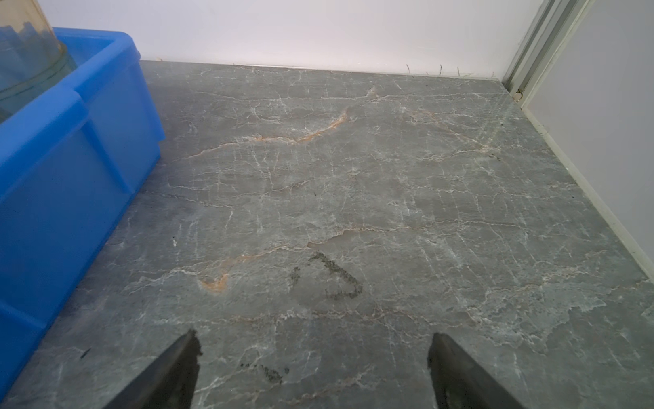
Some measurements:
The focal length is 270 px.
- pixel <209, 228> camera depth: 20.9 cm.
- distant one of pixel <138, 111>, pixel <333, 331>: Pixel <138, 111>.
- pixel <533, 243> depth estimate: 22.2 cm.
